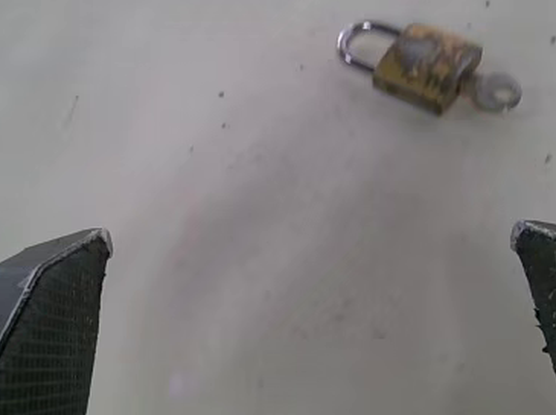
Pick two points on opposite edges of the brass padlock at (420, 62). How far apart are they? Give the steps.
Actual size ≈ 5.5 cm
Endpoints: (344, 30), (517, 104)
Apparent size = √((517 − 344)² + (104 − 30)²) = 188 px
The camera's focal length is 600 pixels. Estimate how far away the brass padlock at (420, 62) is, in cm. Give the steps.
Depth = focal length × actual size / apparent size = 600 × 5.5 / 188 = 17.6 cm
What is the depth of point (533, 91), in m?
0.15
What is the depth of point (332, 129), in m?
0.16
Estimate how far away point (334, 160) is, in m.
0.16
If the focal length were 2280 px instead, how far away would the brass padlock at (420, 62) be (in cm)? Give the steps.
Depth = focal length × actual size / apparent size = 2280 × 5.5 / 188 = 66.7 cm
